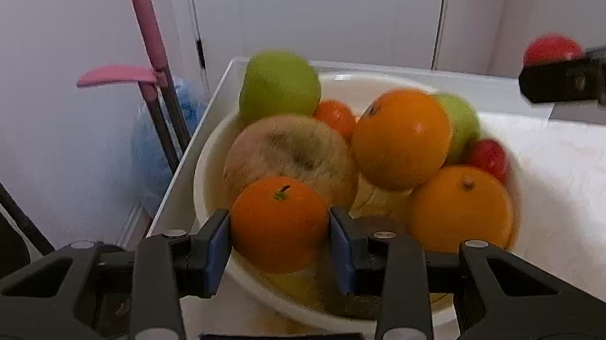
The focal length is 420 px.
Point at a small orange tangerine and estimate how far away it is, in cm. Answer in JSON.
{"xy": [279, 224], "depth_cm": 13.0}
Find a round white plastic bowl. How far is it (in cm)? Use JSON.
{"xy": [211, 152], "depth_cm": 25.3}
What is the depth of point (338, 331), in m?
0.168
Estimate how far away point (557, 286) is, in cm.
6.9
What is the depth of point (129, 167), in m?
1.084
